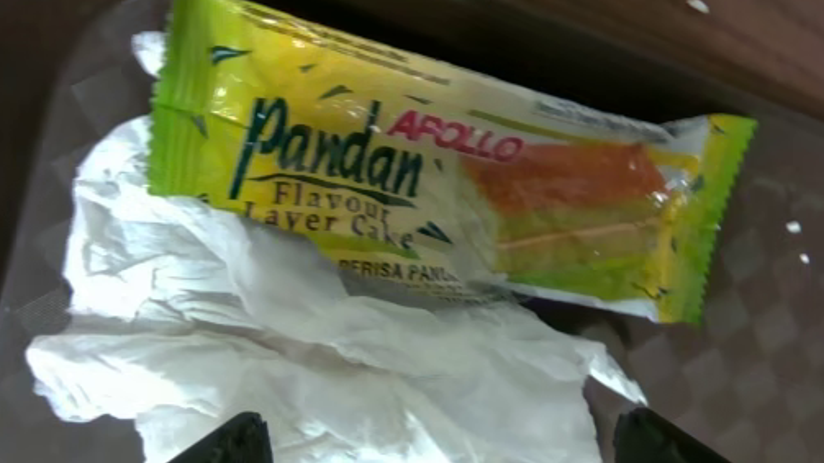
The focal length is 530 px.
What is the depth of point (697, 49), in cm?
14.5
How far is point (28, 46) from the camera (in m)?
0.113
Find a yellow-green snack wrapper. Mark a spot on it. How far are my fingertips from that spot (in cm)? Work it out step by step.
Where the fingertips would meet: pixel (433, 440), depth ≈ 9.5 cm
Yellow-green snack wrapper: pixel (470, 187), depth ≈ 13.0 cm
Ahead = object depth − fingertip depth = 13.0 − 9.5 = 3.5 cm
Right of the fingertips ≈ 0.9 cm
Down from the fingertips ≈ -4.9 cm
Distance = √(ahead² + right² + down²) = √(3.5² + 0.9² + (-4.9)²) = 6.1 cm
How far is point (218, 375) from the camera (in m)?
0.111
